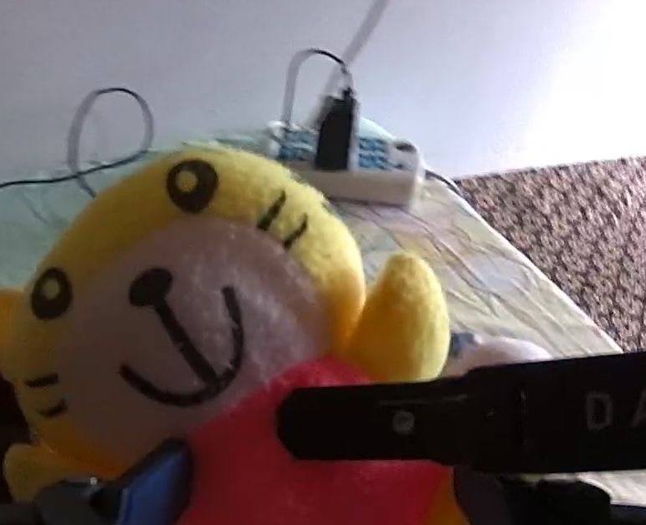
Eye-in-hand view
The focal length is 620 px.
the yellow tiger plush @ (231, 347) depth value - 15.4 cm
the spot at pixel (196, 398) depth value - 15.0 cm
the spot at pixel (554, 507) depth value - 9.4 cm
the spot at pixel (104, 173) depth value - 60.8 cm
the spot at pixel (42, 393) depth value - 15.4 cm
the spot at pixel (50, 95) depth value - 57.5 cm
larger camera distance the spot at pixel (381, 356) or the spot at pixel (316, 179) - The spot at pixel (316, 179)
